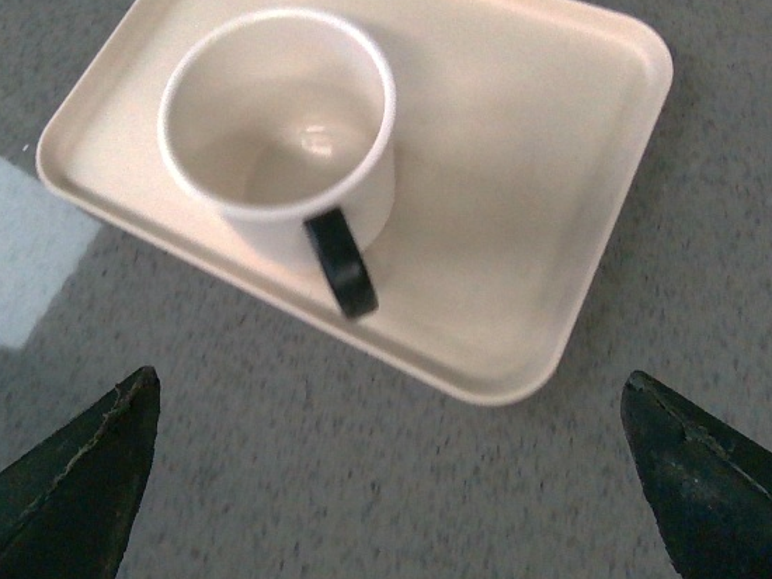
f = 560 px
Prompt: From the wrist camera view, how far is the mug from the fingertips?
Response: about 8.4 in

